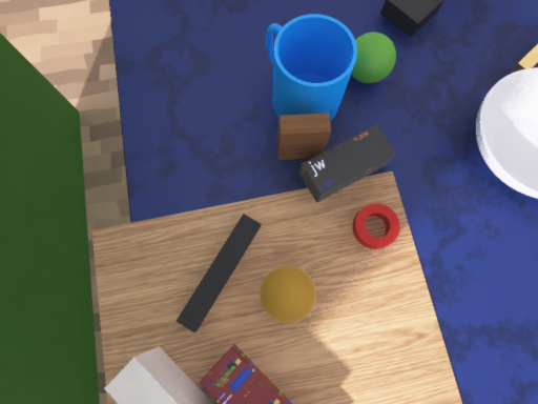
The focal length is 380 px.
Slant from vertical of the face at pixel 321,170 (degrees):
90°
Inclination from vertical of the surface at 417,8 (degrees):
90°
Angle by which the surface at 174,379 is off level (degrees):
90°
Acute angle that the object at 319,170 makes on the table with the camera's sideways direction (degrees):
29°
